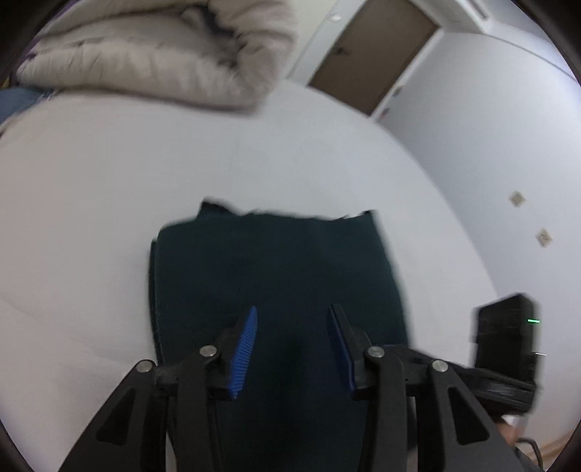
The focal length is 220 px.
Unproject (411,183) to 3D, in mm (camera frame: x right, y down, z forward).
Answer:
(397, -229, 642)

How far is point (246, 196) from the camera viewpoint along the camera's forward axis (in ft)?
0.845

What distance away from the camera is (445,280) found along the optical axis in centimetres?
37.8

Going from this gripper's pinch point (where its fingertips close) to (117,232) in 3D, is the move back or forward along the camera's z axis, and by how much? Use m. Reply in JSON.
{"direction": "forward", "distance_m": 0.026}

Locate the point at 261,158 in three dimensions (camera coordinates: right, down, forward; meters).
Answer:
(-0.045, -0.145, 0.323)

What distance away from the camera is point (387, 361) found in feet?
0.230

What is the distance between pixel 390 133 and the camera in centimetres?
216.3

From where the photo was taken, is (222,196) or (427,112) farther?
(427,112)

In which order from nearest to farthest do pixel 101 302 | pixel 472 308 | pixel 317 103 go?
pixel 101 302 → pixel 472 308 → pixel 317 103

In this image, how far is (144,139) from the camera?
23.4 centimetres

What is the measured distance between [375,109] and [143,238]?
301.2cm

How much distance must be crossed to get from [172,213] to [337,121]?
28.46 inches

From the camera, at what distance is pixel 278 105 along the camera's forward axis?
543 mm

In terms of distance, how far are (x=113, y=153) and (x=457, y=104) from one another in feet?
7.916

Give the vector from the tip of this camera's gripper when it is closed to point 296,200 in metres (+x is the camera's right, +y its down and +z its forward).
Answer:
(0.008, -0.105, 0.167)

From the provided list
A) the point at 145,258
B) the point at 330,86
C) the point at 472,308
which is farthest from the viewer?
the point at 330,86

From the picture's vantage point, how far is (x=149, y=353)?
122 millimetres

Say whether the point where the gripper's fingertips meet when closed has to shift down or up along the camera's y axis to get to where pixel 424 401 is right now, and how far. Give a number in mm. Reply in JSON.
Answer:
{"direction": "down", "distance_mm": 19}

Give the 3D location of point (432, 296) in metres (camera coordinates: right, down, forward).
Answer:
(0.240, 0.074, 0.325)

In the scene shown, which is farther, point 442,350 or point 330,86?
point 330,86

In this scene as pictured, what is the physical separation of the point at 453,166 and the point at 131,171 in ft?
6.673

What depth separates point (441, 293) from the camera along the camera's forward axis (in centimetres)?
34.6

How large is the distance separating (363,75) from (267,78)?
8.210 ft

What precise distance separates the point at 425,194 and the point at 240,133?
0.622 metres

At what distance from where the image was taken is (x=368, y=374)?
0.230 ft

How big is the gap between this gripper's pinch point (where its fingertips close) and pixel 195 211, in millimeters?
147
